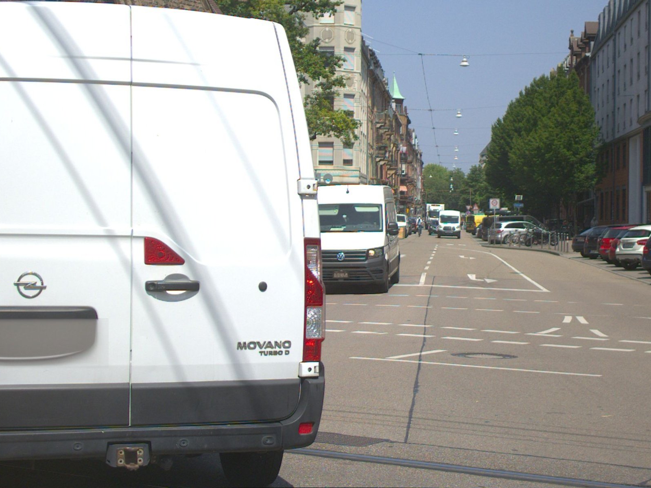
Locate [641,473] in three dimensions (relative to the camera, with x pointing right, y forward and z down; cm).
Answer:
(191, 846, 138)

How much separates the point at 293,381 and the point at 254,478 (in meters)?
0.72

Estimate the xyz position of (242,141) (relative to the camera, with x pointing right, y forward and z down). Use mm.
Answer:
(-395, 6636, -483)

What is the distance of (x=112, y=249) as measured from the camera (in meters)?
6.36

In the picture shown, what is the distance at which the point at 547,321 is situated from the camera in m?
22.8

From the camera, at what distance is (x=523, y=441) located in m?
9.63

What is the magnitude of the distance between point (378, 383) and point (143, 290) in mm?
6963

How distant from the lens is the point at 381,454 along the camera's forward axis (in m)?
8.92

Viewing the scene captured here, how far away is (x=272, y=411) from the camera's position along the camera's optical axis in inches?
260

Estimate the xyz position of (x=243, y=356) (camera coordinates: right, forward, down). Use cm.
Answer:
(-39, 658, 52)

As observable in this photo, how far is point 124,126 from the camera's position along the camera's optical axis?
252 inches

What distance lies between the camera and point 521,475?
329 inches

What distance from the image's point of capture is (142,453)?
640 cm

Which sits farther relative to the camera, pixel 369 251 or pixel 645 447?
pixel 369 251

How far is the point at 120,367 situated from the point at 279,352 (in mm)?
764

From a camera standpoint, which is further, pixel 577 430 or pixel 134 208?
pixel 577 430

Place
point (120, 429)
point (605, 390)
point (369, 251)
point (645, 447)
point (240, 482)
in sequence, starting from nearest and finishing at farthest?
point (120, 429), point (240, 482), point (645, 447), point (605, 390), point (369, 251)

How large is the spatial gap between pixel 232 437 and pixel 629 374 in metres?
9.01

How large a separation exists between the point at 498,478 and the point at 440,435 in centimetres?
178

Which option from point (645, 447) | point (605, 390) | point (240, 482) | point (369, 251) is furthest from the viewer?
point (369, 251)

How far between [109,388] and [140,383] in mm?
146

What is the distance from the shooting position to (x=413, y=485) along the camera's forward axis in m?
7.91

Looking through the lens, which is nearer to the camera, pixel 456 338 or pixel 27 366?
pixel 27 366
